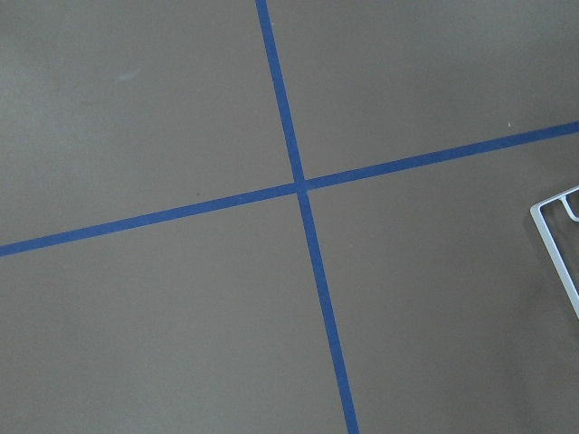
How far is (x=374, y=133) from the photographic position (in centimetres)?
39.5

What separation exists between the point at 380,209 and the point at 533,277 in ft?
0.492

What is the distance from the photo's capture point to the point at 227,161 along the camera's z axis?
40.2cm

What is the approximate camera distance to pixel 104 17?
0.416 meters

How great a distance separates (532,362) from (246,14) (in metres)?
0.419

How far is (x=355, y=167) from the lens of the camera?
394 millimetres

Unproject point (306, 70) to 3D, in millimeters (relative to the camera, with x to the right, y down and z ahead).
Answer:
(16, -141, 401)

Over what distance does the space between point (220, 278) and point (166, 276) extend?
52 mm

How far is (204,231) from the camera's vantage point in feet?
1.314

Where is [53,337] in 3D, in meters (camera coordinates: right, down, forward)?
(-0.228, 0.115, 0.405)

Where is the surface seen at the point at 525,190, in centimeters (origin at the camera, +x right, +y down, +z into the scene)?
(21.6, -2.6, 38.4)

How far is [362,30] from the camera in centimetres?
40.0

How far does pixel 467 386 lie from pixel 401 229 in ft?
0.504

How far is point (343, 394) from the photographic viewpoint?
15.18 inches

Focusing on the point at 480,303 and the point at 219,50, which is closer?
the point at 480,303

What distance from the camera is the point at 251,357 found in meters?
0.392

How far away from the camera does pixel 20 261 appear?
410 mm

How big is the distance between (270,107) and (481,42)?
207 mm

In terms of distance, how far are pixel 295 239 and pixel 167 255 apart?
0.123 metres

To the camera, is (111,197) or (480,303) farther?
(111,197)
